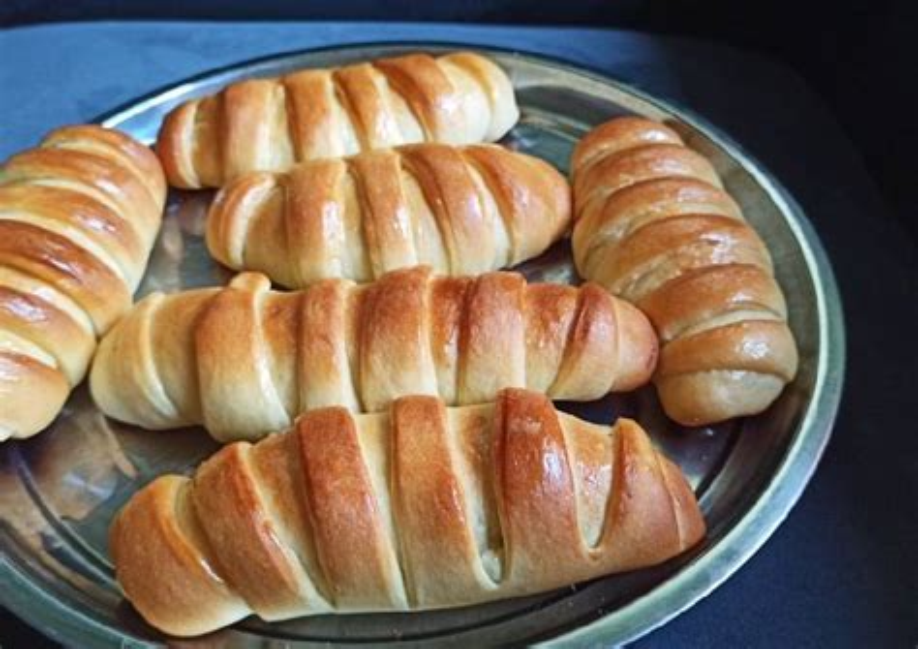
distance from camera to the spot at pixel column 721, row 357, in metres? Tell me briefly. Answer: The camera is 0.387 m from the spot at pixel column 721, row 357.
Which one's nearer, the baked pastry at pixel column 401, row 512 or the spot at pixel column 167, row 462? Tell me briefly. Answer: The baked pastry at pixel column 401, row 512 is nearer the lens.
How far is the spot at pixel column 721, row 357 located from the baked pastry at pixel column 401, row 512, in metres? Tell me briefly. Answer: Close to 0.097 m.
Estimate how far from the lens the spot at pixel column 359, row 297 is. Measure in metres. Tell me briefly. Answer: Close to 0.399 m.
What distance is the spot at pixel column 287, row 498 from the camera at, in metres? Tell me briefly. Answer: It's 0.350 m away.
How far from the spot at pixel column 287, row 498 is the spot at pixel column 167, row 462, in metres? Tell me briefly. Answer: Around 0.062 m.
